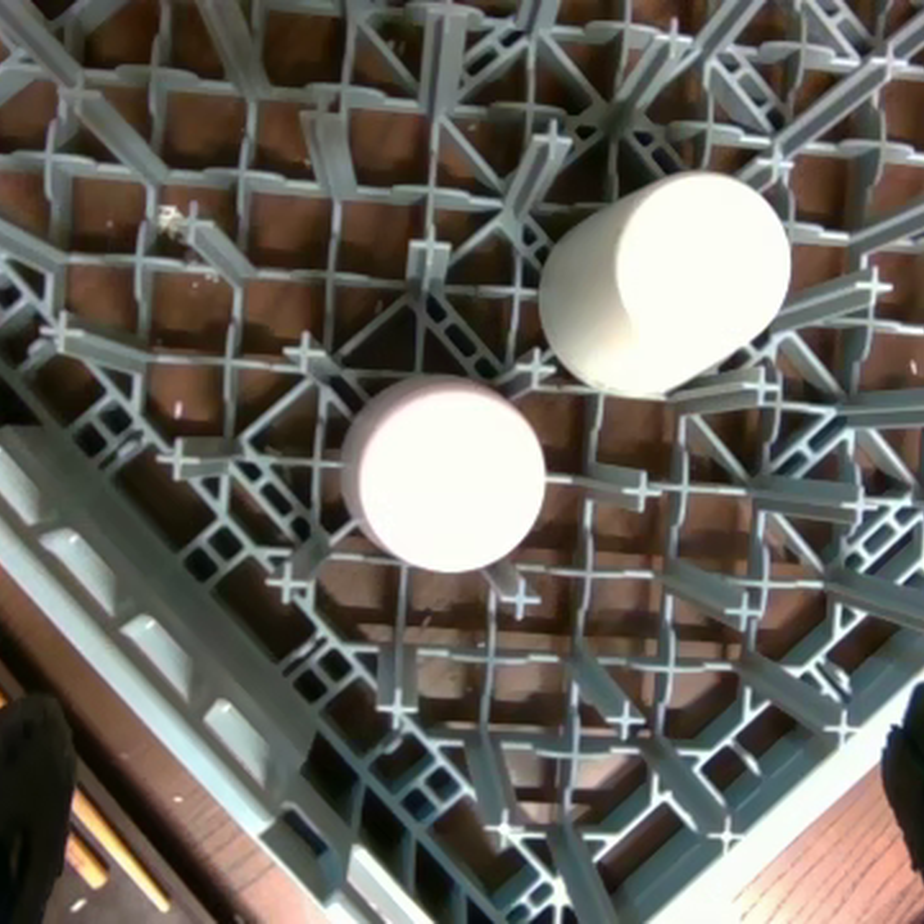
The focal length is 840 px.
Input: How far away from the fingertips is the grey rack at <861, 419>? In millimetres, please.
Output: About 304 mm.
Input: How far away from the fingertips is the white cup at <666, 273>? In millimetres, please.
Output: About 197 mm.
